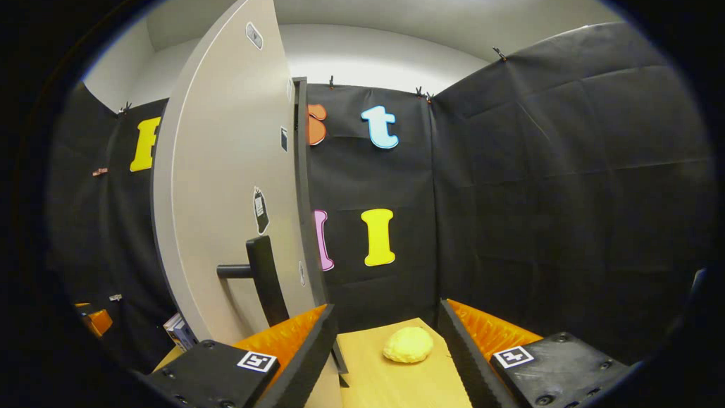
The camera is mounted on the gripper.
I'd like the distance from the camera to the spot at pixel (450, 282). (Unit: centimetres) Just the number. 81.2
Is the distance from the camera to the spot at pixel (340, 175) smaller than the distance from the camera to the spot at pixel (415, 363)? no
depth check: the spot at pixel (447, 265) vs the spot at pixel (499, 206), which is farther spot at pixel (447, 265)
